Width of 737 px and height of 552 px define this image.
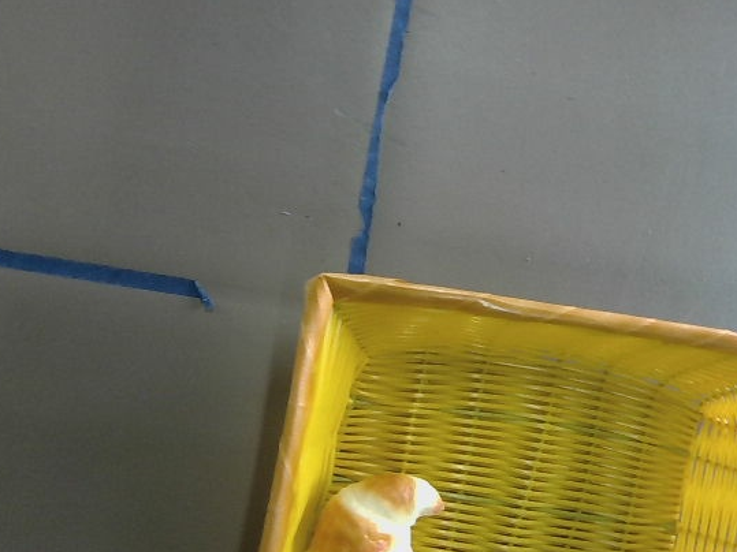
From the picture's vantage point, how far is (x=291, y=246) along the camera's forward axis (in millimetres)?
375

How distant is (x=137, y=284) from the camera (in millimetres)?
365

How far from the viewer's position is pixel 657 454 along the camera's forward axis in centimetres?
37.9

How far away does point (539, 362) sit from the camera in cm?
37.3

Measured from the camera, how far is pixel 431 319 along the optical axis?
0.327m

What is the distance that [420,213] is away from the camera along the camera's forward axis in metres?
0.382

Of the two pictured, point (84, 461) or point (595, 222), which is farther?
point (595, 222)

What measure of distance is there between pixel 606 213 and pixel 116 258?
11.66 inches

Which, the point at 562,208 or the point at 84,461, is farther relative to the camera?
the point at 562,208

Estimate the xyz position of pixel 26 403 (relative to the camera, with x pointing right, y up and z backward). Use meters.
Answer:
(-0.187, -0.070, -0.356)

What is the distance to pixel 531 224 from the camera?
1.275ft

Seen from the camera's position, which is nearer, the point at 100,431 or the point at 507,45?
the point at 100,431

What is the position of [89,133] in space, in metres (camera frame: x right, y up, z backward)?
(-0.160, 0.082, -0.368)

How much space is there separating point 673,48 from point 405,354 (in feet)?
0.879

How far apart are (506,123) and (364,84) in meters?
0.092

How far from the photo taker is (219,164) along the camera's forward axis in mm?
373

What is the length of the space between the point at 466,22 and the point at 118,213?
0.789 ft

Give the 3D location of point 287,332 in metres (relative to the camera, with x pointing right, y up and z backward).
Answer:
(-0.047, -0.033, -0.371)

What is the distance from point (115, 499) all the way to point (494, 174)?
288 mm

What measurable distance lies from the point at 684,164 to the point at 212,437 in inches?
13.29

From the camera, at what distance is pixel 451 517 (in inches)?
14.26
